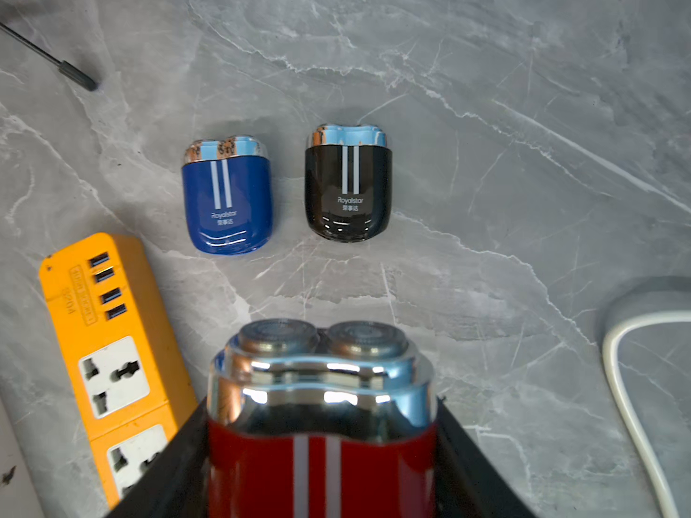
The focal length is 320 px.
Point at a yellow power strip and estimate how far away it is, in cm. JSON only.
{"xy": [137, 401], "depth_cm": 18.0}
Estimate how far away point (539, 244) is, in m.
0.219
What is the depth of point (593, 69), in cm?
23.5
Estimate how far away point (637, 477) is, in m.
0.199
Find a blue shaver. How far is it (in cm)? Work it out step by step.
Pixel: (228, 167)
Edges: (184, 200), (270, 192)
Apparent size = √((270 − 184)² + (200 − 192)²) = 86 px
True size ≈ 5.3 cm
Depth = focal length × true size / apparent size = 320 × 5.3 / 86 = 19.7 cm
